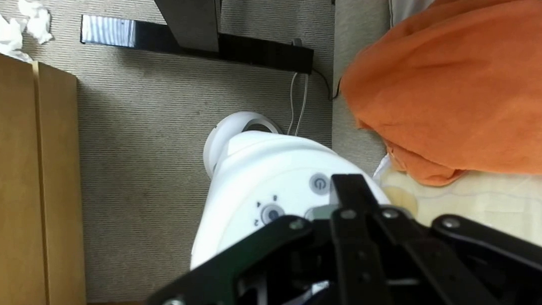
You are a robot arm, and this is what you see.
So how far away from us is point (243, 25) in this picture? 109.1 cm
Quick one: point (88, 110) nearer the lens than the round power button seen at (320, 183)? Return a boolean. False
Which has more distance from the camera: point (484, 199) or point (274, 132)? Point (274, 132)
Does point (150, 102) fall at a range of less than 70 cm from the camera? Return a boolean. False
